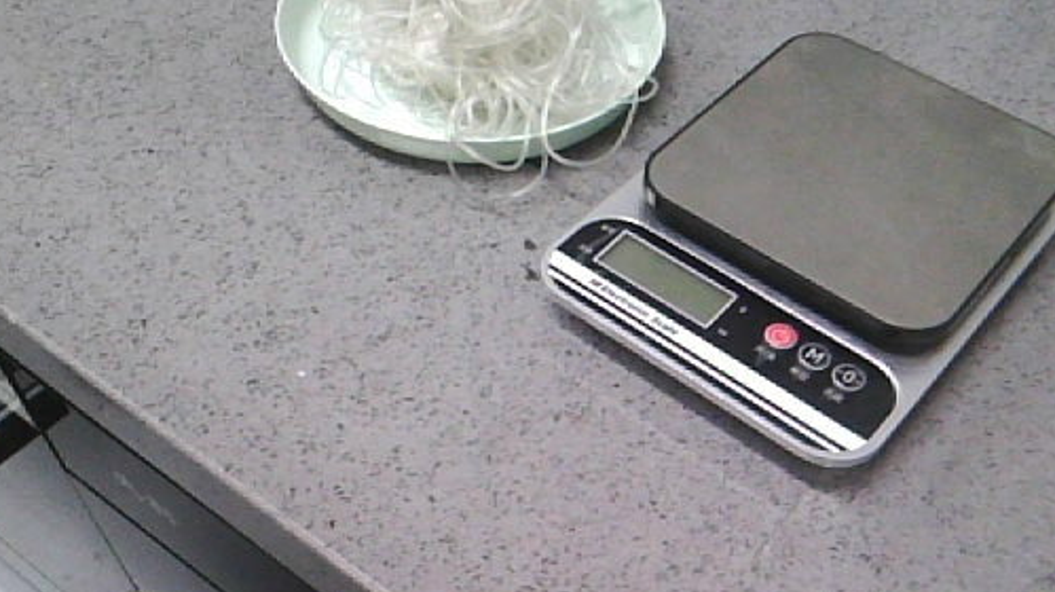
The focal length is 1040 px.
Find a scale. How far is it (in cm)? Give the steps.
Location: (812, 248)
Edges: (689, 124), (962, 344)
Apparent span = sqrt((962 - 689)^2 + (344 - 124)^2) = 351 px
Actual span ≈ 14.1 cm
Distance from the camera = focal length * actual span / apparent span = 1040 * 14.1 / 351 = 41.8 cm
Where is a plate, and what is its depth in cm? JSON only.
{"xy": [375, 113], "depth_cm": 46.9}
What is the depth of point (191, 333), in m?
0.405
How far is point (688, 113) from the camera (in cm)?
49.6
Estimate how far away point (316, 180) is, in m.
0.458
